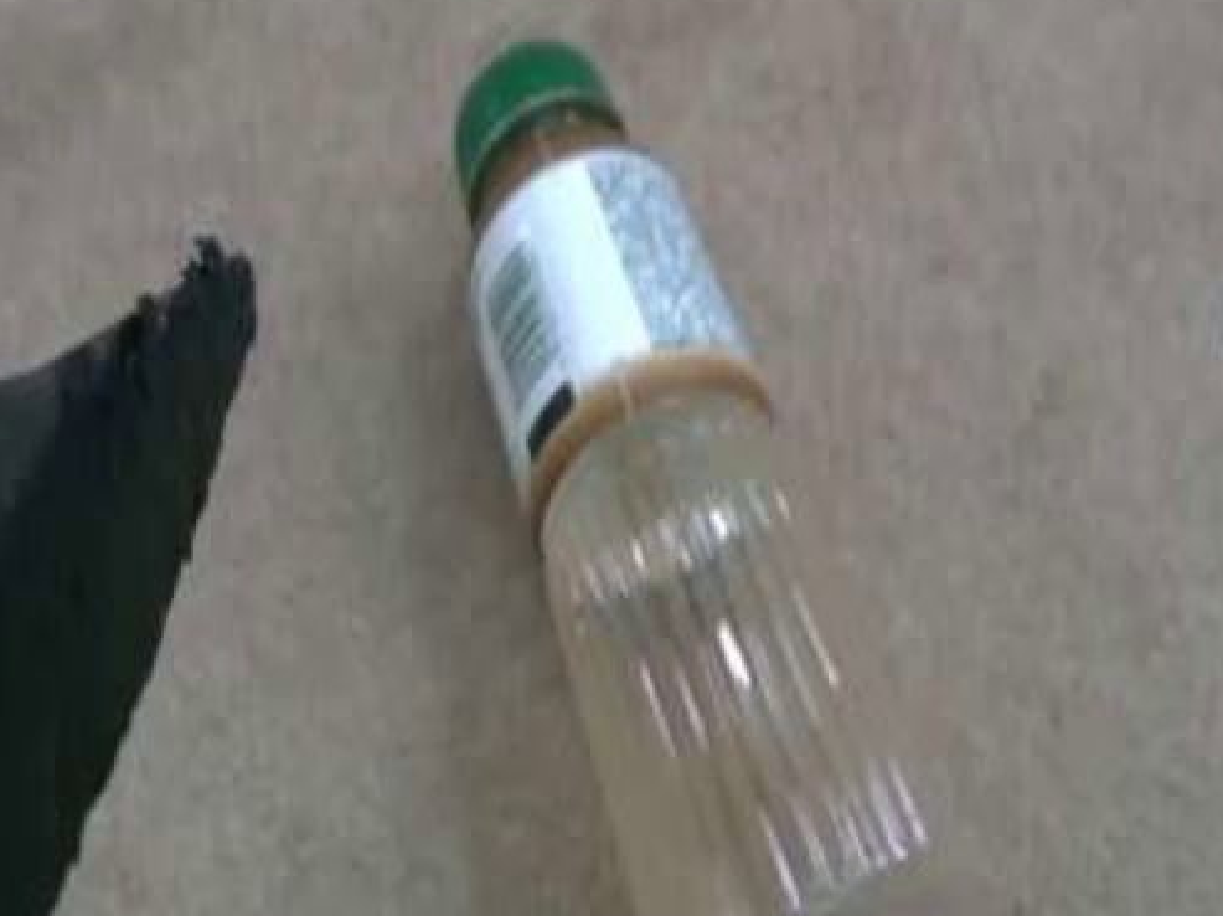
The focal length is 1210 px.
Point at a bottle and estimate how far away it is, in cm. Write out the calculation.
Position in the image: (762, 812)
Edges: (549, 589), (792, 520)
Apparent size = sqrt((792 - 549)**2 + (589 - 520)**2) = 253 px
Physical size ~ 4.6 cm
Distance = focal length * physical size / apparent size = 1210 * 4.6 / 253 = 22.0 cm
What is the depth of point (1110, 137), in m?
0.319
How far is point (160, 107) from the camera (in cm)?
34.5
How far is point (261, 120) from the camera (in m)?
0.340
